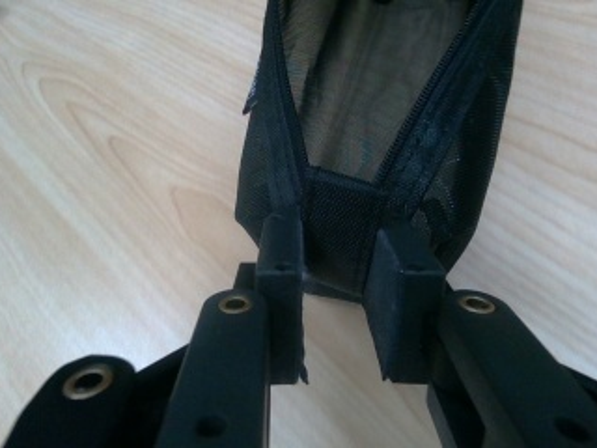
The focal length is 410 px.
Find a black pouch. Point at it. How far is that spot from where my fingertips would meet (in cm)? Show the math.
Where the fingertips would meet: pixel (324, 247), depth: about 11.2 cm
Black pouch: pixel (413, 135), depth: about 9.4 cm
Forward = object depth - fingertip depth = 9.4 - 11.2 = -1.8 cm
Right of the fingertips: about 1.9 cm
Down from the fingertips: about -2.7 cm
Total distance = sqrt(forward^2 + right^2 + down^2) = sqrt((-1.8)^2 + 1.9^2 + (-2.7)^2) = 3.8 cm
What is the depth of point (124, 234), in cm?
19.3
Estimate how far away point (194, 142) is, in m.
0.214
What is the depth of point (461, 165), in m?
0.101
